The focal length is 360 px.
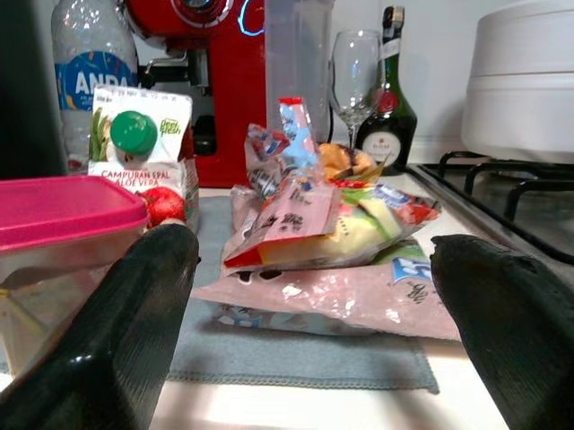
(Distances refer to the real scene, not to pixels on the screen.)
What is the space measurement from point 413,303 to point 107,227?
144mm

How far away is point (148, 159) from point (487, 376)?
24.2 cm

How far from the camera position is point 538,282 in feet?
0.223

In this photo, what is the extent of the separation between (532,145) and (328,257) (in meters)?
0.357

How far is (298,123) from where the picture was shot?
0.761 feet

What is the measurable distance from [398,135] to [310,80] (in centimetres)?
16.8

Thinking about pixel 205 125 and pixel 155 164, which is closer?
pixel 155 164

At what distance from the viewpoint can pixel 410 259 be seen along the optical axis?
204mm

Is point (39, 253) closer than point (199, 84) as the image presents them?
Yes

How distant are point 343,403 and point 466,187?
0.357 meters

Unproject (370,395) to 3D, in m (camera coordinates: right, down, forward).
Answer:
(0.034, 0.076, 0.149)

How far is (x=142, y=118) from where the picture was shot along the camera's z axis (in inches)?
9.93

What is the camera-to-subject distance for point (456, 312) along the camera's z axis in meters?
0.092

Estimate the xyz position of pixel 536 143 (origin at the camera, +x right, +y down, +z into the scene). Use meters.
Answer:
(0.279, -0.076, 0.406)

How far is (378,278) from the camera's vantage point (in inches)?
7.17

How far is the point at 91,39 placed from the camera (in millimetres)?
292

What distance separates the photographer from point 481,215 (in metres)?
0.336

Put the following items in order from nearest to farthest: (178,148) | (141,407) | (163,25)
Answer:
(141,407), (178,148), (163,25)

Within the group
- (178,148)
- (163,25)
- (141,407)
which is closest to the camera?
(141,407)

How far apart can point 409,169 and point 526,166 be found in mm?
170

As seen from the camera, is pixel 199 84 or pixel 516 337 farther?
pixel 199 84

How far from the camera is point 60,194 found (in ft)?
0.586

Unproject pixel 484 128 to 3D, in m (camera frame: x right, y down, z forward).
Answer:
(0.245, -0.103, 0.450)
